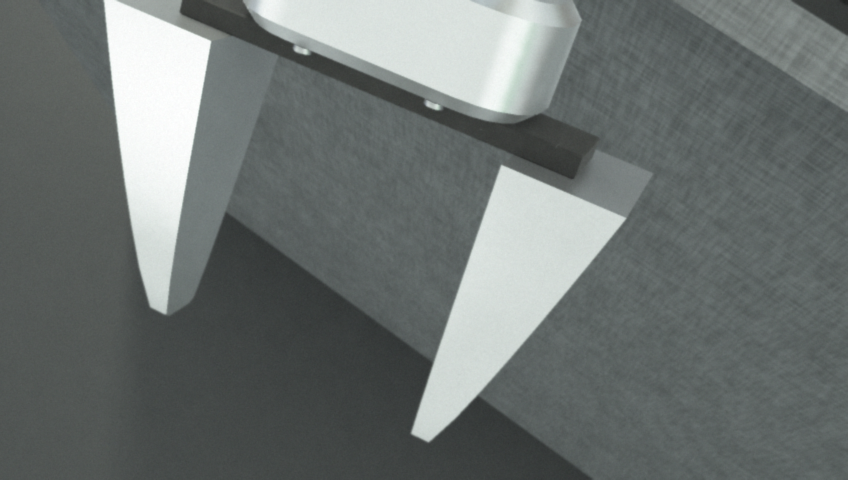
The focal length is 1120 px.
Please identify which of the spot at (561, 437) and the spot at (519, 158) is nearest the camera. The spot at (519, 158), by the look of it.
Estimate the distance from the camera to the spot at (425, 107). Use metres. I'd estimate 0.260 m.
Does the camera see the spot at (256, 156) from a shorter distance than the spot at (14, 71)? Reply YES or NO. YES
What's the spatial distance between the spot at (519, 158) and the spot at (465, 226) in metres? Best guess: 0.387 m.
